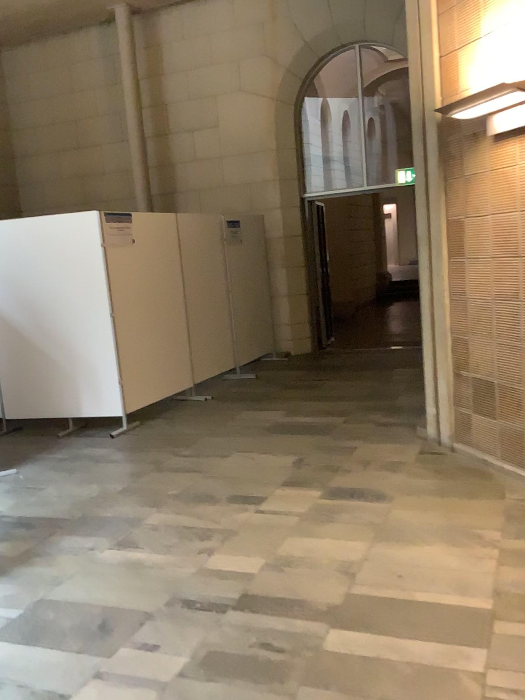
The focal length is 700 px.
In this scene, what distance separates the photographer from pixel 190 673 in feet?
8.20

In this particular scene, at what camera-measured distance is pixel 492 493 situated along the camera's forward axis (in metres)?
4.02

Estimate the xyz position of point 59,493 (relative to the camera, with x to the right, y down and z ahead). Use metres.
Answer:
(-1.33, 0.94, 4.58)

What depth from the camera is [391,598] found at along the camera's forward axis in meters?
2.91

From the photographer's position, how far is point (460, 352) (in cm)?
469

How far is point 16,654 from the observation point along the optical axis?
8.96 ft

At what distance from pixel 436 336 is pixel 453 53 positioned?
1.79m

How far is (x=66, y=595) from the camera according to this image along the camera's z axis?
319 cm

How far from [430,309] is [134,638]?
3.05 m

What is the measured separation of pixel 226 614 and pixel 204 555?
2.00 ft

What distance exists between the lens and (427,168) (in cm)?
465

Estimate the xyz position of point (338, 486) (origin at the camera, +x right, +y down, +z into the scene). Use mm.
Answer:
(469, 843, 4276)

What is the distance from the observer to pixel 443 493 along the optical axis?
13.3ft

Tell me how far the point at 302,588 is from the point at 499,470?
1.86 m

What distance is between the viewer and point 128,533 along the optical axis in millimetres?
3842

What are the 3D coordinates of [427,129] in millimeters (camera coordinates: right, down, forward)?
(1079, -1445, 4567)
